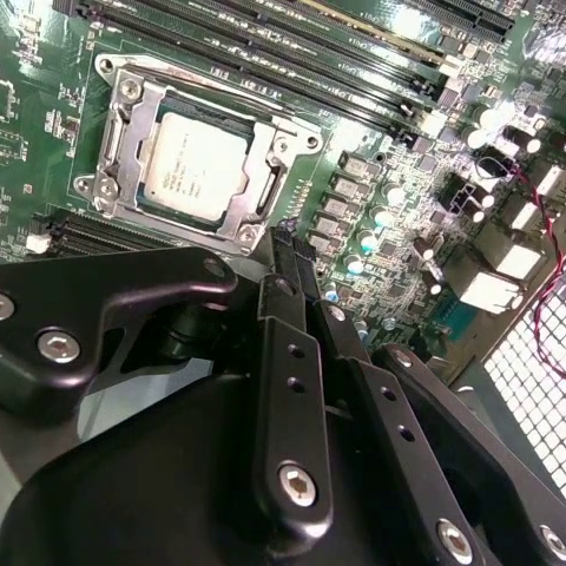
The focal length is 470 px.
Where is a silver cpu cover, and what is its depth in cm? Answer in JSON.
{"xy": [193, 179], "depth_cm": 21.2}
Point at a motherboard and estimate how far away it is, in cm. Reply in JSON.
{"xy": [46, 129], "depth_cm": 20.9}
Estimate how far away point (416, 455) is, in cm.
8.1
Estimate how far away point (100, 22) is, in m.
0.186
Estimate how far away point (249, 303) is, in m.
0.118
